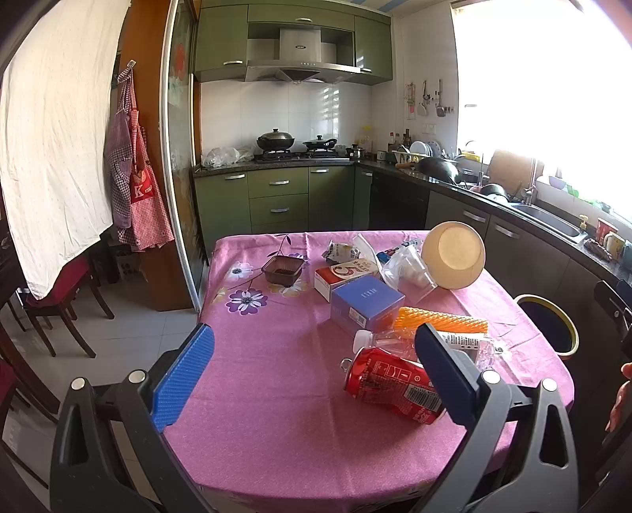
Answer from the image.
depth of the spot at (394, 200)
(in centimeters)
143.3 centimeters
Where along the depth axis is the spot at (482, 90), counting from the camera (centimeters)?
106.0 centimeters
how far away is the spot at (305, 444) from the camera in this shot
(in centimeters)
19.1 centimeters
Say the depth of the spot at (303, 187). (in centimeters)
181.8 centimeters
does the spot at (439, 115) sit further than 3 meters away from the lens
nope
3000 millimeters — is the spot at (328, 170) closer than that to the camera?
yep
